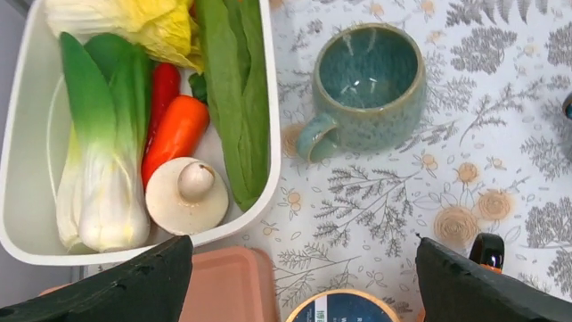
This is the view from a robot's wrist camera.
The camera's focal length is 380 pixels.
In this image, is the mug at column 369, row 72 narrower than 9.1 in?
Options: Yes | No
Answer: Yes
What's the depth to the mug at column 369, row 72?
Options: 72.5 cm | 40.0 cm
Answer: 40.0 cm
